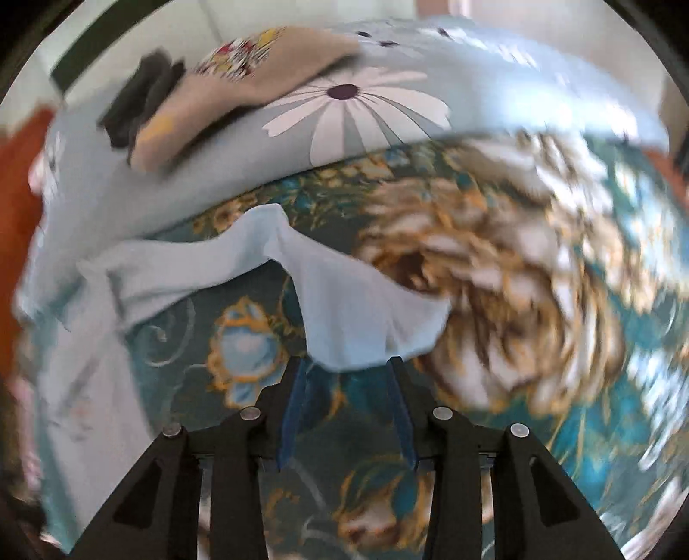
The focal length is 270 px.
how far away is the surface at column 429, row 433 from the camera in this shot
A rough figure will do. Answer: 0.07 m
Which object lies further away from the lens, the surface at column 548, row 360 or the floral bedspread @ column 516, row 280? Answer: the floral bedspread @ column 516, row 280
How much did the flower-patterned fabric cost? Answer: Can't tell from the photo.
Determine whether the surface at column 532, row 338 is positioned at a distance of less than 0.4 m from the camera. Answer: yep
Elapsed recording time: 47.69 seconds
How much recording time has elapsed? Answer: The elapsed recording time is 47.69 seconds.
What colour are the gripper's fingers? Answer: The gripper's fingers are mostly black.
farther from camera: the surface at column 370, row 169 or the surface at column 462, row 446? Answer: the surface at column 370, row 169
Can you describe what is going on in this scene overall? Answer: A two-fingered black gripper is reaching over a surface covered in dark green fabric with a large floral print. A pale, light blue piece of clothing lies spread out near the gripper's fingers. Behind it is a light blue section with white daisies, with a bundled beige and dark cloth item resting on top.
